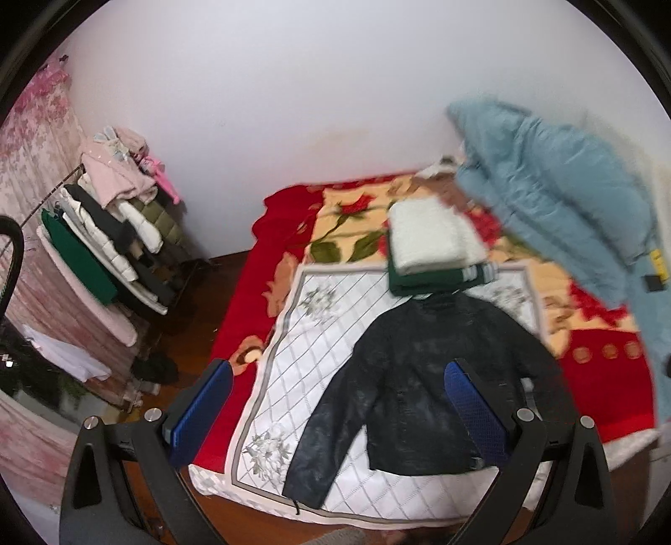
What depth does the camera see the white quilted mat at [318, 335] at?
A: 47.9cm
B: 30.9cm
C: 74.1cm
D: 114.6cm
C
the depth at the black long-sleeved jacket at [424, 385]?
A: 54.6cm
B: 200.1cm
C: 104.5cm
A
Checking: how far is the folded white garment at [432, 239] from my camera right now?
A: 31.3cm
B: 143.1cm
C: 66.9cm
C
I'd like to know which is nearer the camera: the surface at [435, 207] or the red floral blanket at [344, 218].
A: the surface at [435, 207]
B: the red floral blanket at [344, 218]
A
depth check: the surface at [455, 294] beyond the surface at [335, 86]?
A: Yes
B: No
B
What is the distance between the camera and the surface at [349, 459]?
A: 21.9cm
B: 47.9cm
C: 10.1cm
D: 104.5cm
B
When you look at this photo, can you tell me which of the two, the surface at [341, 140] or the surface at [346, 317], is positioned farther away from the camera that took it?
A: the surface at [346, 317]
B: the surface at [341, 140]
B
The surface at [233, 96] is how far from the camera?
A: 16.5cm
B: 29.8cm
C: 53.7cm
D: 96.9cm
D
